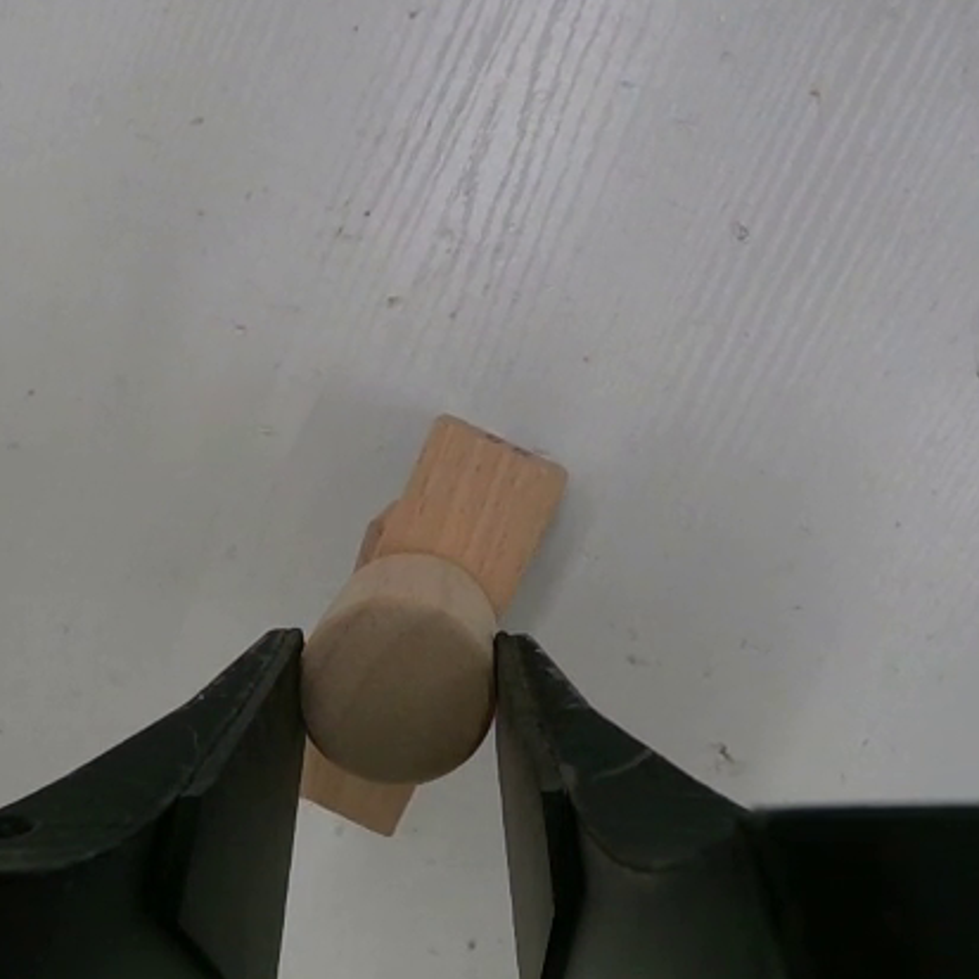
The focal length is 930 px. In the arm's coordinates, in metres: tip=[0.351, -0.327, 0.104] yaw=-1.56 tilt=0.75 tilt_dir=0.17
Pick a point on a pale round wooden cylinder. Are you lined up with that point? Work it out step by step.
Pale round wooden cylinder: at (397, 667)
Spot straight below the gripper: (396, 652)
Gap right in the picture: about 0.002 m
Gap up in the picture: about 0.001 m
Picture right, in the arm's axes = (cos(yaw), sin(yaw)) = (cos(-1.56), sin(-1.56)) = (0.011, -1.000)
Picture up, in the arm's axes = (-sin(yaw), cos(yaw)) = (1.000, 0.011)
Move = gap right * picture right + gap up * picture up = 0.002 * (0.011, -1.000) + 0.001 * (1.000, 0.011) = (0.001, -0.002) m
Goal = tip + move = (0.351, -0.327) + (0.001, -0.002) = (0.352, -0.329) m
Distance to move = sqrt(0.001^2 + (-0.002)^2) = 0.002 m
Lined up (within 0.02 m)? 0.002 < 0.02, so yes
